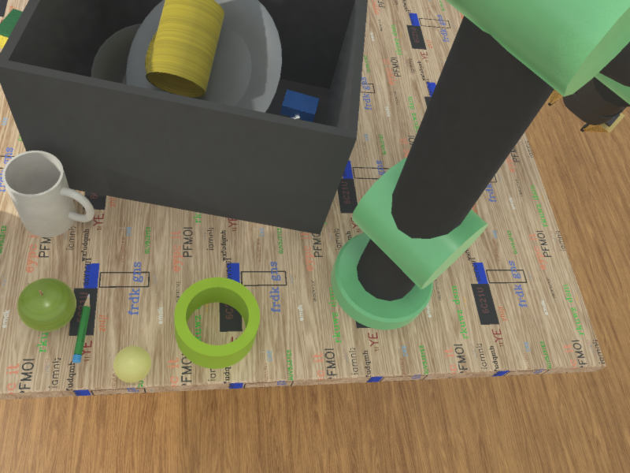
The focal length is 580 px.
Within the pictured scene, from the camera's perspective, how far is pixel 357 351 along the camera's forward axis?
0.775m

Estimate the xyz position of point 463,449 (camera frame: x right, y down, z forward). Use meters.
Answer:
(0.390, 0.560, 1.535)

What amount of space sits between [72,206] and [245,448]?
883 mm

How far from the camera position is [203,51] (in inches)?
28.43

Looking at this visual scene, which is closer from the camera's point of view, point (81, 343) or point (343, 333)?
point (81, 343)

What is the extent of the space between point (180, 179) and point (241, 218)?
111mm

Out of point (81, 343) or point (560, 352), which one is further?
point (560, 352)

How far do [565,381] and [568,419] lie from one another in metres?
0.111

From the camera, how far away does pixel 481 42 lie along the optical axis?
1.264 ft

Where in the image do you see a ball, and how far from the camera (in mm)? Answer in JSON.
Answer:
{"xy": [132, 364], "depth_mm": 671}

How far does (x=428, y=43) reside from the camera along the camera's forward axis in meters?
1.110

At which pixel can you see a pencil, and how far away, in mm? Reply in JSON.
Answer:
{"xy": [82, 332], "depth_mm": 711}

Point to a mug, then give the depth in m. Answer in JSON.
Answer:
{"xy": [48, 205], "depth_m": 0.717}

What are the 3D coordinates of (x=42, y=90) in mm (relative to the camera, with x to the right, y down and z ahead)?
(-303, -162, 649)

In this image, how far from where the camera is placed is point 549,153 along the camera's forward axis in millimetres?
2138

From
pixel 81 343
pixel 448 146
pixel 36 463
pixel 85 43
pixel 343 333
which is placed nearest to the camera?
pixel 448 146

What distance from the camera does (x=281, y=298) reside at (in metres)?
0.792

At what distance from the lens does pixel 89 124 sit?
69.1 cm

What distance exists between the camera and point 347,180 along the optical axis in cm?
91.3

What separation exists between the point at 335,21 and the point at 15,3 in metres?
0.539
